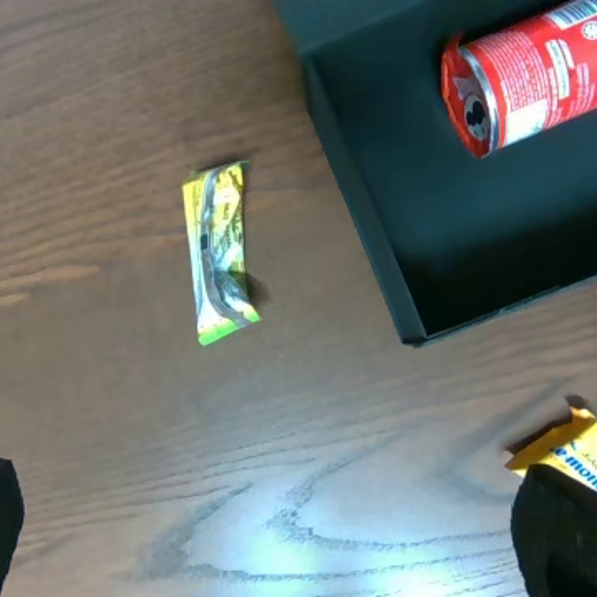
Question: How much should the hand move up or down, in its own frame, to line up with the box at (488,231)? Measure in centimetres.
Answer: You'd move 4.6 centimetres down.

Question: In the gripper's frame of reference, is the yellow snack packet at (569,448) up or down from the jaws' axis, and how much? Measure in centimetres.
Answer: Move the gripper 15.3 centimetres down.

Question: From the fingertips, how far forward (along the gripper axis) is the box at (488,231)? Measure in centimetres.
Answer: Approximately 27.5 centimetres.

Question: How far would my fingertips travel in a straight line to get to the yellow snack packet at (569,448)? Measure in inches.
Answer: 11.9 inches, roughly.

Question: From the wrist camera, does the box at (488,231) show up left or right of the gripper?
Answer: I'm going with right.

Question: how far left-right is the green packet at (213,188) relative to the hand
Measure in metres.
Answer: It comes to 0.033 metres left.

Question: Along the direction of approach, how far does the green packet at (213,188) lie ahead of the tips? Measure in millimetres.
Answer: Close to 287 millimetres.

